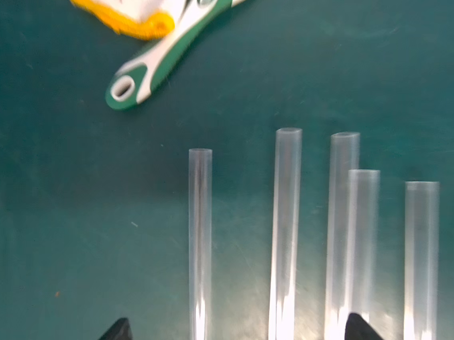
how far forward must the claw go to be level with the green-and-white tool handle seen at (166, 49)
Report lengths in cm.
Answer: That'd be 11.0 cm.
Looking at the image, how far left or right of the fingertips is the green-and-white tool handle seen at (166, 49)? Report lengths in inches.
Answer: For the green-and-white tool handle seen at (166, 49): 1.7 in left.
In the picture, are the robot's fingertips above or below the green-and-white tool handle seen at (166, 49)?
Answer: The robot's fingertips appear below the green-and-white tool handle seen at (166, 49) in the picture.
